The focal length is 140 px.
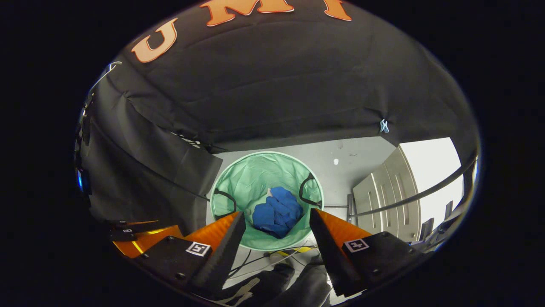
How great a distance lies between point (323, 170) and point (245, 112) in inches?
31.65

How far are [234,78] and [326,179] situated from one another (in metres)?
1.03

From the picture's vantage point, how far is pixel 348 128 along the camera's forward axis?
41.43 inches

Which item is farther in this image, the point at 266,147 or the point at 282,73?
the point at 266,147

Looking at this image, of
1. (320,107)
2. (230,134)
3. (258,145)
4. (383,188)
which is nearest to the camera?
(383,188)

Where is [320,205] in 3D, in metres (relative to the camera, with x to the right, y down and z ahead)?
(0.160, 0.185, 0.413)

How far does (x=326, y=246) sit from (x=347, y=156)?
3.950 ft

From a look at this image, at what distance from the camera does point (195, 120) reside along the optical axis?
2.609 ft

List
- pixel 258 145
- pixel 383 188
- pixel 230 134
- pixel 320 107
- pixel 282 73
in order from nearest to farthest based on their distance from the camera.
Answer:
pixel 383 188 → pixel 282 73 → pixel 320 107 → pixel 230 134 → pixel 258 145

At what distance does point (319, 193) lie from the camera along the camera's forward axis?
0.44 meters

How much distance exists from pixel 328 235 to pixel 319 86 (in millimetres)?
805

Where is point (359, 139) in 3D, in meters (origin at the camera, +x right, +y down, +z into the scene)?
(0.867, -0.199, 1.158)

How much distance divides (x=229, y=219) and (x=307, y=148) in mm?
1189

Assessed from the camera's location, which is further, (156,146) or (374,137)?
(374,137)

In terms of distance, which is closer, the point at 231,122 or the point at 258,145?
the point at 231,122

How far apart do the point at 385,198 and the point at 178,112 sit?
4.135 ft

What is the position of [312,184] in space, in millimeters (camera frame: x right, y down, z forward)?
(147, 118, 483)

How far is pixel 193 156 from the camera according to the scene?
95.8cm

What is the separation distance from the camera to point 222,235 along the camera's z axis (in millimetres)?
91

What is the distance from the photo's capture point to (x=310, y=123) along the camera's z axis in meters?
0.98

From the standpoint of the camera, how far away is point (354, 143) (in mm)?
1154

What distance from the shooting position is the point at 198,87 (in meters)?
0.56

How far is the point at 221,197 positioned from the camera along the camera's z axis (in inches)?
19.54
